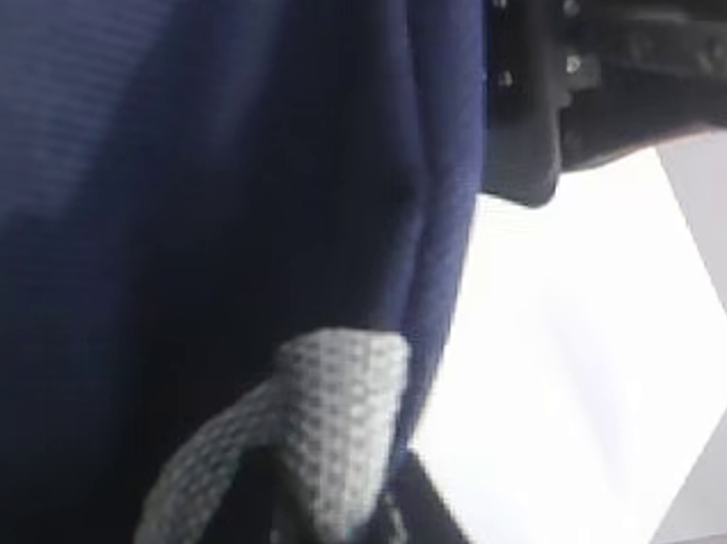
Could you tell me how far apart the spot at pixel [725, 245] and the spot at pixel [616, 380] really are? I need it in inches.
13
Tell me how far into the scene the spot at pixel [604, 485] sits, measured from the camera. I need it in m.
0.63
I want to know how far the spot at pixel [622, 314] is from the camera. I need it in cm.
73
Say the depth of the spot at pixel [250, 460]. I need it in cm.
11
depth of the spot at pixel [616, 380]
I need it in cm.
69
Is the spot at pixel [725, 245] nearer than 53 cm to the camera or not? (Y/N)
N
